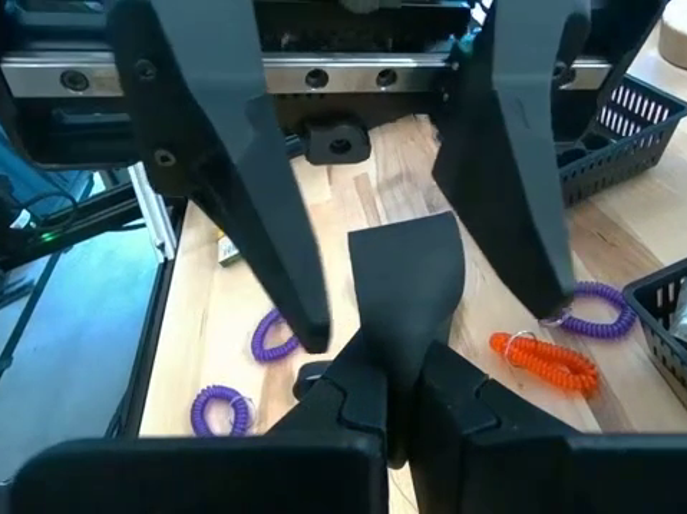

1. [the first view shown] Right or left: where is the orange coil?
Right
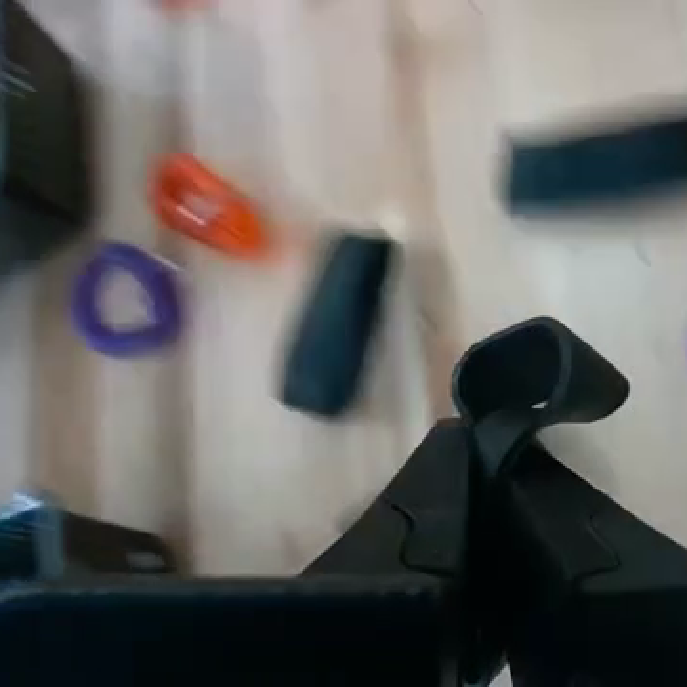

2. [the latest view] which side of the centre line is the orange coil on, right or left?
Left
